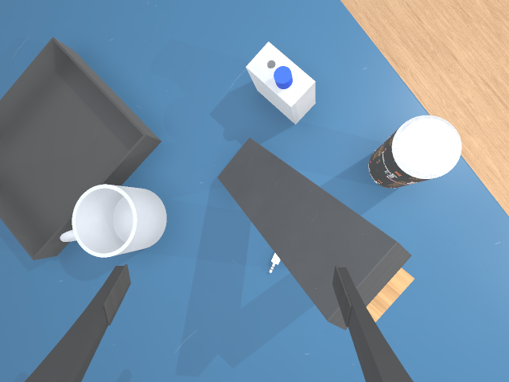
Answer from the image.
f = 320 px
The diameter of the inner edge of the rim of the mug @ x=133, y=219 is 3.0 inches.
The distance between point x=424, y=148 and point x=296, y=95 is 5.6 inches.
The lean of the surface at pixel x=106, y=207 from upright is 0 degrees.
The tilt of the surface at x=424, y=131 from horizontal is 0 degrees.
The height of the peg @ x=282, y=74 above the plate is 0.6 inches.
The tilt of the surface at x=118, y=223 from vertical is 90 degrees.
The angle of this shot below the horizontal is 79 degrees.
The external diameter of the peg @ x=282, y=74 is 0.7 inches.
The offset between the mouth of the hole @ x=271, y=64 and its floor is 0.7 inches.
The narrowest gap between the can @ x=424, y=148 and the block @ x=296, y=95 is 3.8 inches.
